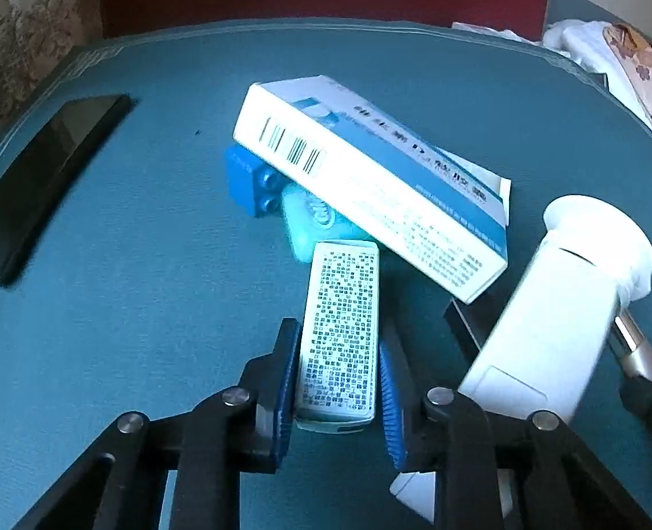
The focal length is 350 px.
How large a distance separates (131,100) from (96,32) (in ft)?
2.77

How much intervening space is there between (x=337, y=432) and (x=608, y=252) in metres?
0.11

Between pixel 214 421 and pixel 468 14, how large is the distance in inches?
56.25

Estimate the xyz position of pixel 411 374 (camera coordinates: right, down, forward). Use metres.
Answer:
(0.023, 0.030, 0.090)

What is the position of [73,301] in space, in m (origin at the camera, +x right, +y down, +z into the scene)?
(-0.112, 0.018, 0.127)

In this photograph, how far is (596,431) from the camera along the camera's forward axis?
10.6 centimetres

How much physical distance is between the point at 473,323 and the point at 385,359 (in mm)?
43

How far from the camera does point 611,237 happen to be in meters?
0.10

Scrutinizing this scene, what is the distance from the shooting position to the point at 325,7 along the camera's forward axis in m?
0.87

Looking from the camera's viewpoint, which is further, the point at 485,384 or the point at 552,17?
the point at 552,17

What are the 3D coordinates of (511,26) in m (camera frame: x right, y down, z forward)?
(0.763, -0.968, 1.048)

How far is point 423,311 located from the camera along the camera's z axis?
5.46 inches

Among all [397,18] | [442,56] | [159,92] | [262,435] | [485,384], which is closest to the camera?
[262,435]

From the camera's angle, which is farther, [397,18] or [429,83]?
[397,18]

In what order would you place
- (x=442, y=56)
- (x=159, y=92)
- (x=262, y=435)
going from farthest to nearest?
1. (x=442, y=56)
2. (x=159, y=92)
3. (x=262, y=435)

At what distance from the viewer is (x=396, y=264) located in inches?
5.97

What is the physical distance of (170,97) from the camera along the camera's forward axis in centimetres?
22.4

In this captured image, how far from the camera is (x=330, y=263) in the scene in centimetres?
12.2

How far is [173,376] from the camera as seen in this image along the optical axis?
0.12 metres

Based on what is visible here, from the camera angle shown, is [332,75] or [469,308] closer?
[469,308]

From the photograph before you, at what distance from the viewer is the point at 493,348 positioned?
9.9 centimetres

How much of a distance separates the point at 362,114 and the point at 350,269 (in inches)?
2.61

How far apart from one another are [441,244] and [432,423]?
0.195 feet
